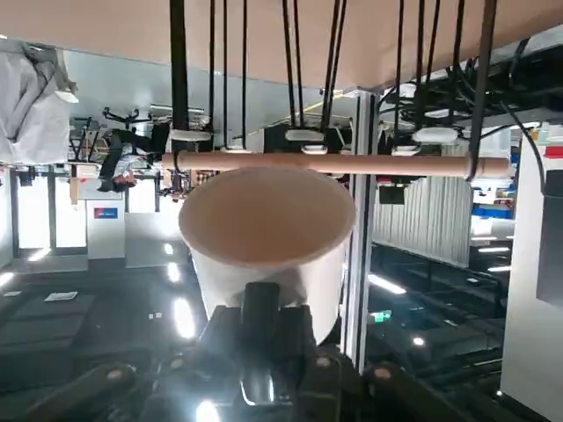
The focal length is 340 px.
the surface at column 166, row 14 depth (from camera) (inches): 14.9
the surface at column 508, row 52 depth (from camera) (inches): 17.9
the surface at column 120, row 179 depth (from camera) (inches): 179.4
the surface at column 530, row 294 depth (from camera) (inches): 124.3
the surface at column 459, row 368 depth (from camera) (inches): 162.3
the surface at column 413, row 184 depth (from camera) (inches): 257.9
